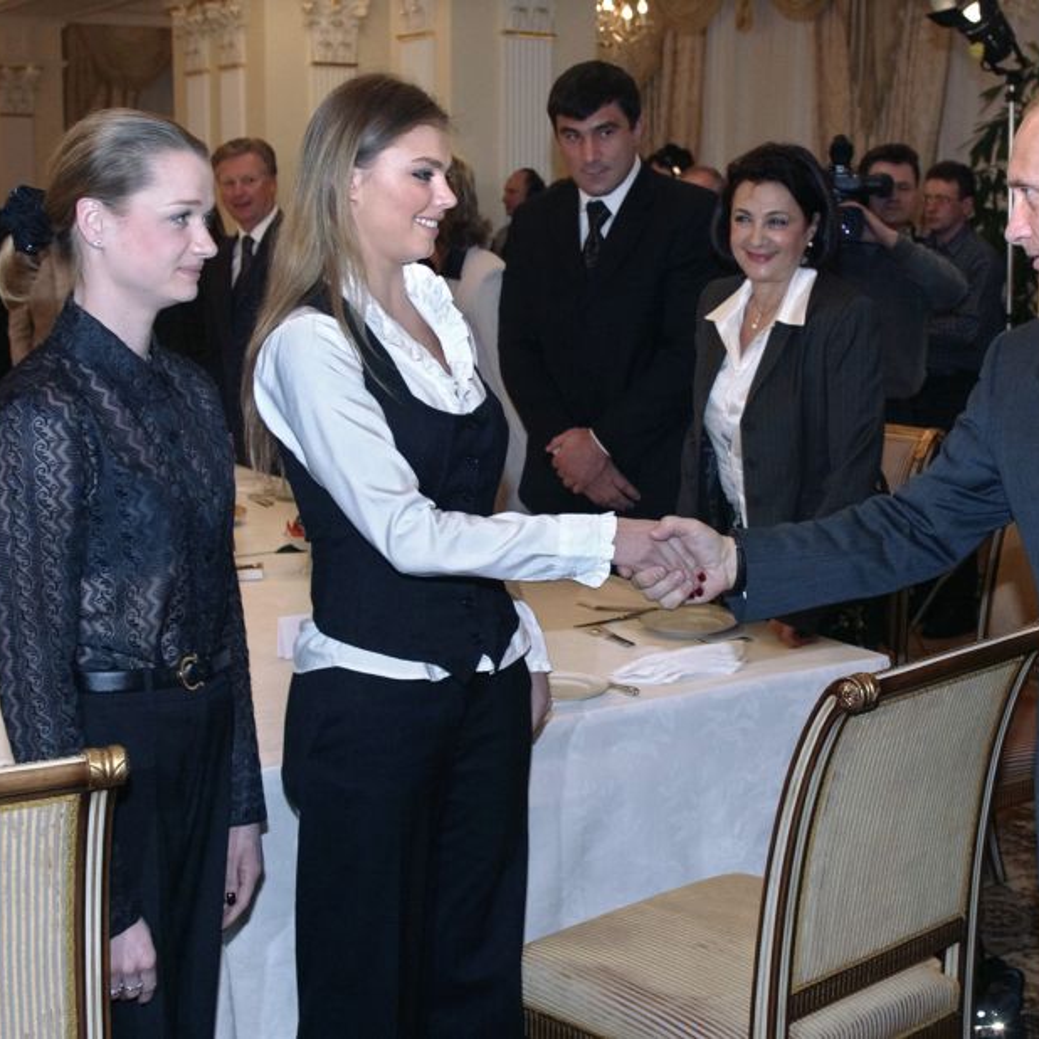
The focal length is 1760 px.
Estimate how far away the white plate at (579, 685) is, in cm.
280.3
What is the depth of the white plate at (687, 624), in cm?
321.3
